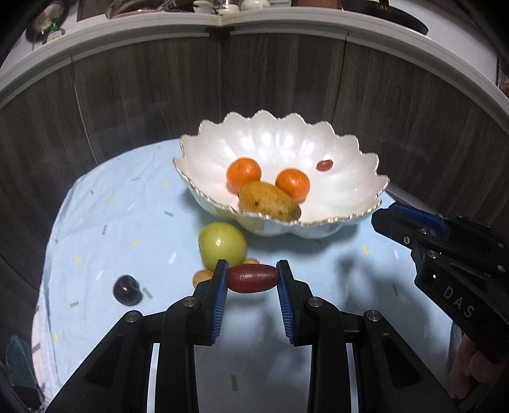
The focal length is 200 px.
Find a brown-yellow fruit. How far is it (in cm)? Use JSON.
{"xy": [269, 200], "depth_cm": 20.4}
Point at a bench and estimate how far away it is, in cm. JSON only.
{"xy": [105, 222], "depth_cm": 22.1}
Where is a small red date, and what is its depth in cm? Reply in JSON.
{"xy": [324, 165], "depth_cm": 30.6}
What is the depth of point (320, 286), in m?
0.181
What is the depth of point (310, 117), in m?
0.450
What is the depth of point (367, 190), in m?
0.225
